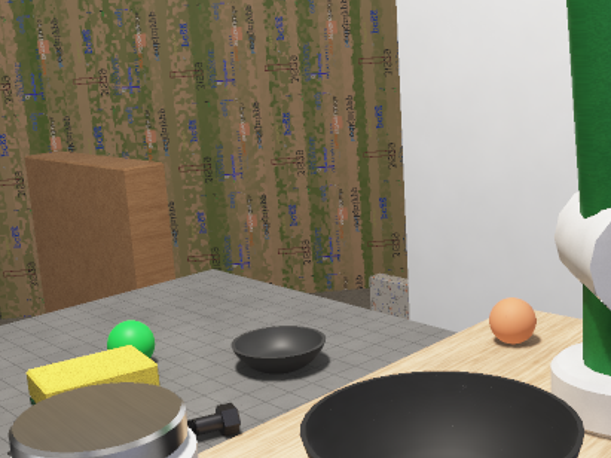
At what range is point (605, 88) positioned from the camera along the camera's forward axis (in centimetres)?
53.3

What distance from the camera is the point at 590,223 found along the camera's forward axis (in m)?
0.56

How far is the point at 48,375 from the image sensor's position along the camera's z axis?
0.66 m

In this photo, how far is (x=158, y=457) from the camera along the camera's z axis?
0.40 m

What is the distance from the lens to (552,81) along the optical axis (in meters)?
1.06

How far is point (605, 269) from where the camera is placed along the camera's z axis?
21.21 inches

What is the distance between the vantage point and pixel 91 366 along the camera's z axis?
675 mm
